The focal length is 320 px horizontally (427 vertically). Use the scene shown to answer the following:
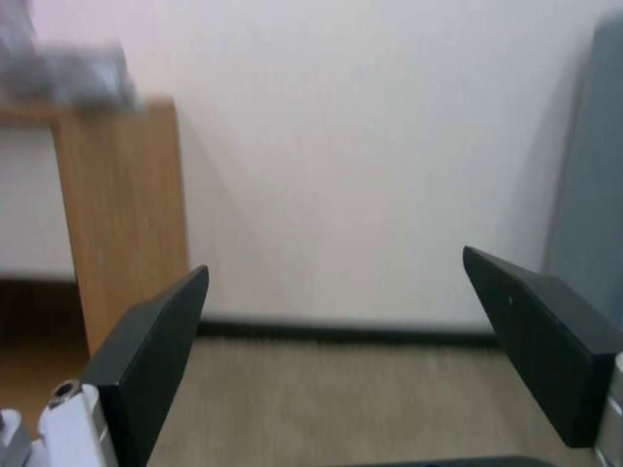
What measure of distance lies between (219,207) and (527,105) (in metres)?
0.70

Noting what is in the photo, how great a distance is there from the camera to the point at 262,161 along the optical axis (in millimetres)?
711

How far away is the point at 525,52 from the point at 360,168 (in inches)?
14.84

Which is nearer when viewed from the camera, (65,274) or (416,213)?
(65,274)

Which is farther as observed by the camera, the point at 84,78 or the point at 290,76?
the point at 290,76

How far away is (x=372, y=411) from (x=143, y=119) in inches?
24.14

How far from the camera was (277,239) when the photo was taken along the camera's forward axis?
0.75 meters

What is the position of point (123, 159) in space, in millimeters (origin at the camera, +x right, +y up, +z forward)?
(-296, 90, 492)

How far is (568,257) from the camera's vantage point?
0.64 metres

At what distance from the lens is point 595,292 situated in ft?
1.87

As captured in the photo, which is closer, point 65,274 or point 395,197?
point 65,274

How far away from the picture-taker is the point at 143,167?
1.805 feet

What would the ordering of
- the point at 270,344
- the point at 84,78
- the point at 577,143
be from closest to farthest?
the point at 84,78
the point at 577,143
the point at 270,344

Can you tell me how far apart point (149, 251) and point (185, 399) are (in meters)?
0.26

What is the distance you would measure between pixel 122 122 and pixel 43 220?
0.15m

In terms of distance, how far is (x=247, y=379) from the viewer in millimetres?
718

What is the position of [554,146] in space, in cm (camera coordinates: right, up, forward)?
(53.0, 14.6, 68.2)

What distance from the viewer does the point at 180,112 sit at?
0.69 m

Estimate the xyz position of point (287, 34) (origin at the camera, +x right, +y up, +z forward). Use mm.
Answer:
(-51, 311, 649)

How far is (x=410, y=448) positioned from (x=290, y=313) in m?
0.35

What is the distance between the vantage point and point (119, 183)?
481 millimetres

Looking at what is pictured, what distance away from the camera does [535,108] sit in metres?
0.67

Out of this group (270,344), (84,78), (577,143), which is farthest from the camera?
(270,344)
